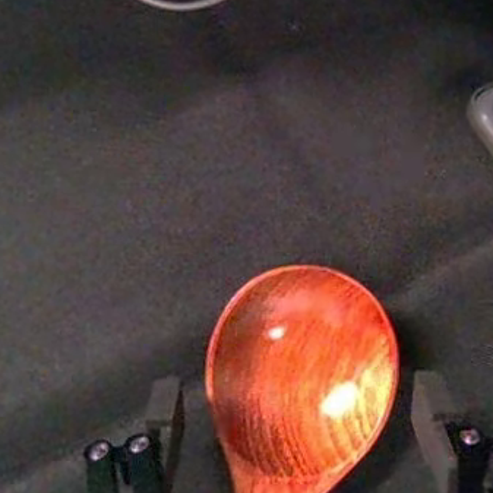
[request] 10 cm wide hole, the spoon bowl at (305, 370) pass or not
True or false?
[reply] True
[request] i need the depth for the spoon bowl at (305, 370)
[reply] ~19.2 cm
